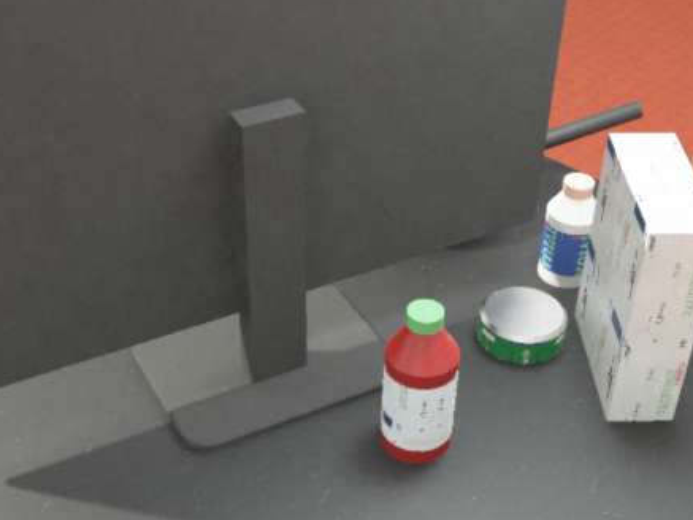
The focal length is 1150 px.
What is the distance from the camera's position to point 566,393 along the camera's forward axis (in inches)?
42.15

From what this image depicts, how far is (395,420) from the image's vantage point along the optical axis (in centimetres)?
97.6

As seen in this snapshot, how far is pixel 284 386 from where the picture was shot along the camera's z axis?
105.8cm

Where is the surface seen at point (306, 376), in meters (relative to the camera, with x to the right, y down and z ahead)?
(-0.037, 0.108, 1.069)

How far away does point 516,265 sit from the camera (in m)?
1.230

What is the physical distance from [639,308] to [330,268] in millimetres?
282

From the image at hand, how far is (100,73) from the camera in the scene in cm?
84.5

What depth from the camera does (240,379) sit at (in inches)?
41.87

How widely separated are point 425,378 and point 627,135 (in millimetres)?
298

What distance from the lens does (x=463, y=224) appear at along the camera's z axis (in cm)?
112.0

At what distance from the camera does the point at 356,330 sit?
3.685 ft

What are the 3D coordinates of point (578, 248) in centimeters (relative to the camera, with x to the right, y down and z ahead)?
(23.6, -1.2, 117.0)

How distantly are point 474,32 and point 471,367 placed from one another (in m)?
0.315

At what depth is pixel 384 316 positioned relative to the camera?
1.157m

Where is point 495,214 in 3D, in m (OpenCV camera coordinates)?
(0.147, -0.044, 1.134)
